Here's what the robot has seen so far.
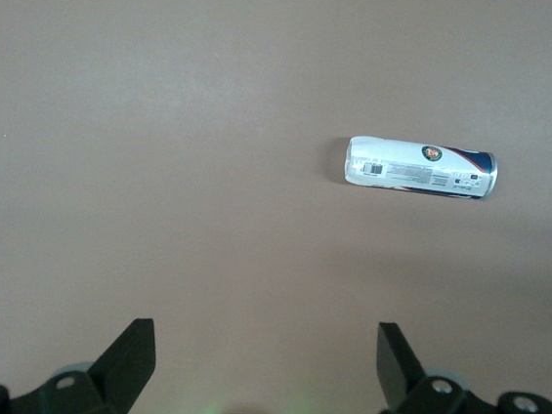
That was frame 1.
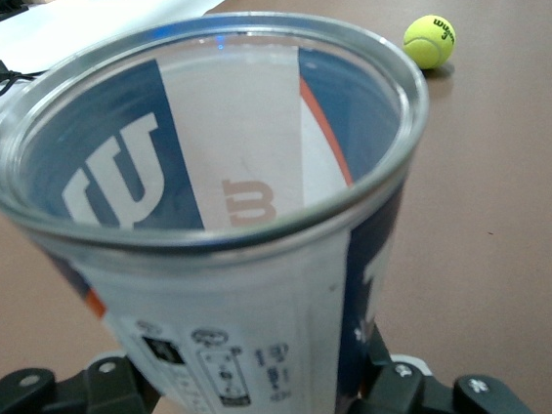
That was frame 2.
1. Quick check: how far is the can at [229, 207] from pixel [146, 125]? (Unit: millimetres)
48 mm
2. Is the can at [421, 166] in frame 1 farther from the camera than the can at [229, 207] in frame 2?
yep
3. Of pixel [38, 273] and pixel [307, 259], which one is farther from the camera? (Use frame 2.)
pixel [38, 273]
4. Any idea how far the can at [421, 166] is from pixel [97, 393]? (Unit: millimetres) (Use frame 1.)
520 mm
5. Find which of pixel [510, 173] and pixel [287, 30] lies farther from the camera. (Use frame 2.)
pixel [510, 173]
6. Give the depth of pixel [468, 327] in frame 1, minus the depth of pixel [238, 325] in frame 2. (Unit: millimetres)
575 mm
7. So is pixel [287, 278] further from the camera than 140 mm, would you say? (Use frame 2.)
nope
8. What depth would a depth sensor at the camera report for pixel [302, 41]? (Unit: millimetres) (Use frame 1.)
593 mm
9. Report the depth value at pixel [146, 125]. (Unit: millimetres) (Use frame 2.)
133 mm
